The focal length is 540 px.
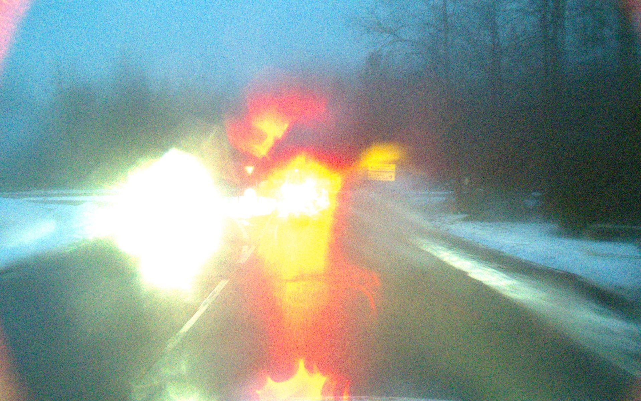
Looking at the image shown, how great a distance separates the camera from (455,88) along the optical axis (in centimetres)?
3329

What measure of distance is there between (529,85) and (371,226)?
74.1 feet

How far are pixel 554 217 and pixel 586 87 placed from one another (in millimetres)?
5076

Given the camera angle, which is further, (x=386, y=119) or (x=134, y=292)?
(x=386, y=119)

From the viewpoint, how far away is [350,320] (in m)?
6.55

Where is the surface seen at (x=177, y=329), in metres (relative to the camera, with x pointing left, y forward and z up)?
(1.66, 6.03, -1.41)

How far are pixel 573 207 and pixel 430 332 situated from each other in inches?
587

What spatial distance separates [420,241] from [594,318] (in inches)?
366

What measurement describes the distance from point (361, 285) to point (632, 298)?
4.00 m

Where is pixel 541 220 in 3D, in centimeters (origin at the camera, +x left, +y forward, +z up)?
(-932, 2326, -95)

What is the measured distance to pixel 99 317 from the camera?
21.6 ft

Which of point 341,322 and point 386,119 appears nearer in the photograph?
point 341,322

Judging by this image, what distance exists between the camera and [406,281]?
917cm

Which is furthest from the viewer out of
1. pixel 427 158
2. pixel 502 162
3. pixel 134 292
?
pixel 427 158

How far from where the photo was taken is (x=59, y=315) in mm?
6702

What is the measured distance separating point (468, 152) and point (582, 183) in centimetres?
1288

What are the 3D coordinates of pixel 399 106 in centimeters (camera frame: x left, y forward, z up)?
(-590, 4320, 694)

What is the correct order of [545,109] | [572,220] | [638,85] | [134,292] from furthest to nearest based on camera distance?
1. [545,109]
2. [572,220]
3. [638,85]
4. [134,292]

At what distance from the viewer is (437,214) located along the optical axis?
32.7m

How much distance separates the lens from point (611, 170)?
60.9ft

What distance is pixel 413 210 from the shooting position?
3693 cm

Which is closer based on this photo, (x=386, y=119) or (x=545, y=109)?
(x=545, y=109)

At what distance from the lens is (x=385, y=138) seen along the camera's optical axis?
43607mm
